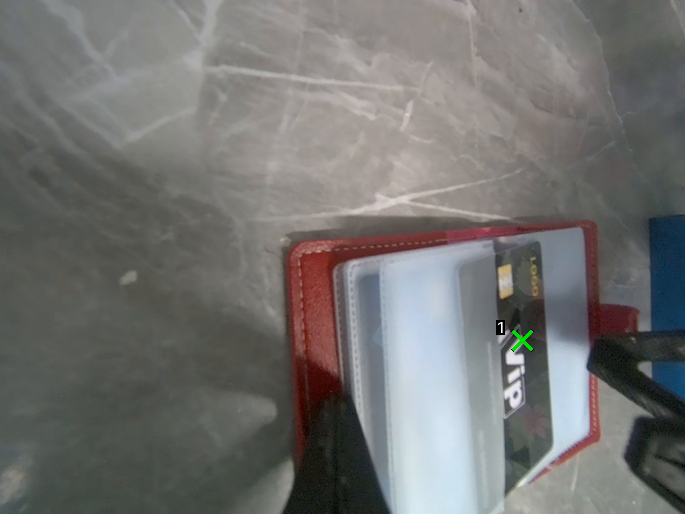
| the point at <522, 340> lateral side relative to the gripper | right |
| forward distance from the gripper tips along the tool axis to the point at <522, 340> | 1.2 in |
